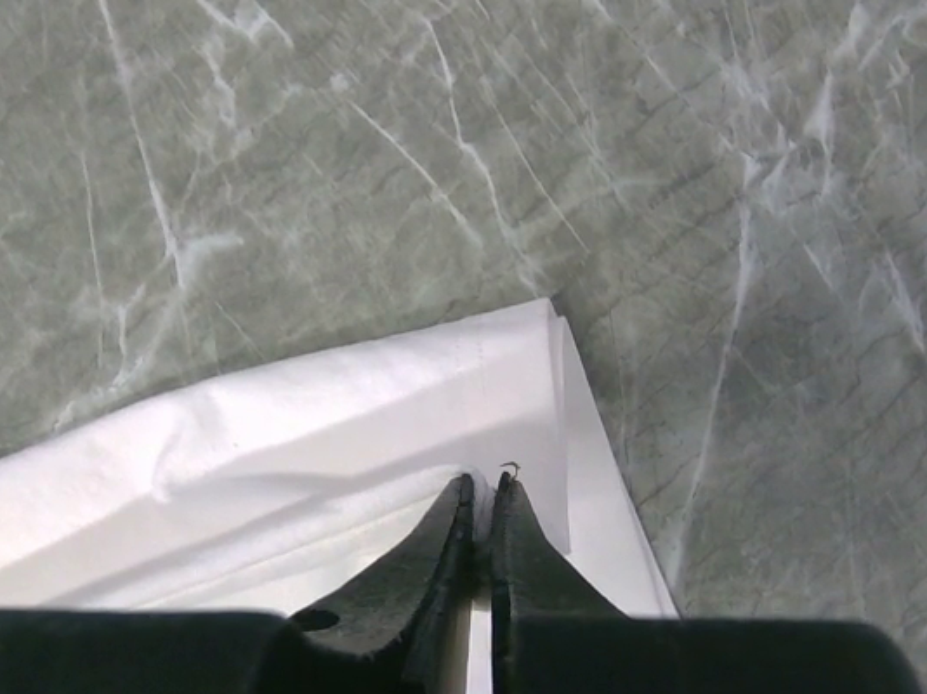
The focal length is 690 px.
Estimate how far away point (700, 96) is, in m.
0.205
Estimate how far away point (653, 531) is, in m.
0.214
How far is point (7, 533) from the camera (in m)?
0.208
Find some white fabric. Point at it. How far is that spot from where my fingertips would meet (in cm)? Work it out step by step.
Where the fingertips would meet: pixel (485, 498), depth ≈ 14.9 cm
White fabric: pixel (240, 490), depth ≈ 20.8 cm
Ahead = object depth − fingertip depth = 20.8 − 14.9 = 5.9 cm
Right of the fingertips ≈ -7.7 cm
Down from the fingertips ≈ 0.5 cm
Total distance = √(ahead² + right² + down²) = √(5.9² + (-7.7)² + 0.5²) = 9.7 cm
